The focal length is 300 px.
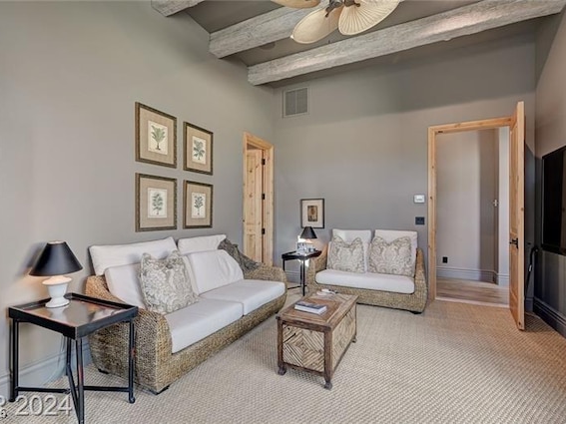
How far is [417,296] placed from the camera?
11.4 feet

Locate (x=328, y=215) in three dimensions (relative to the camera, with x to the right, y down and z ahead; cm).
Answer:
(73, 6, 484)

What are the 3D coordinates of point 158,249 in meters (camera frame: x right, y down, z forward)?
(-1.15, 0.35, 2.72)

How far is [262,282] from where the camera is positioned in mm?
3253

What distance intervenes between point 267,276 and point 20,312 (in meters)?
2.25

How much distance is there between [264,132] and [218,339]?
3477mm

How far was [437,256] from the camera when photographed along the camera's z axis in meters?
5.57

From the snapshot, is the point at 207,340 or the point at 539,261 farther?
the point at 539,261

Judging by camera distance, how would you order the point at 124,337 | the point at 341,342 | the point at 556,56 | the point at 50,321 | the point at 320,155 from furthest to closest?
the point at 320,155 → the point at 556,56 → the point at 341,342 → the point at 124,337 → the point at 50,321

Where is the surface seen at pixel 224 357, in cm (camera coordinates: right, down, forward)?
(-48, 119, 242)

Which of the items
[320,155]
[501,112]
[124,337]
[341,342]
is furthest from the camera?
[320,155]

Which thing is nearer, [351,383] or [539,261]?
[351,383]

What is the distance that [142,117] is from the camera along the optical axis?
278cm

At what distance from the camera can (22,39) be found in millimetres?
1920

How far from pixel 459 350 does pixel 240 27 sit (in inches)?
159

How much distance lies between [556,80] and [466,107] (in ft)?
3.20

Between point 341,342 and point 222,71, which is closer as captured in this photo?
point 341,342

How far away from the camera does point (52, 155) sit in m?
2.10

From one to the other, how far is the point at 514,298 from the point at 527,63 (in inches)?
111

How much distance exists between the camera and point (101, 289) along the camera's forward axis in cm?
218

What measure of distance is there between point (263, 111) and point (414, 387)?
13.7 ft

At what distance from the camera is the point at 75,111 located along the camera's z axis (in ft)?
7.39

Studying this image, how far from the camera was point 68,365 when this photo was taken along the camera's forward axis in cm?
190
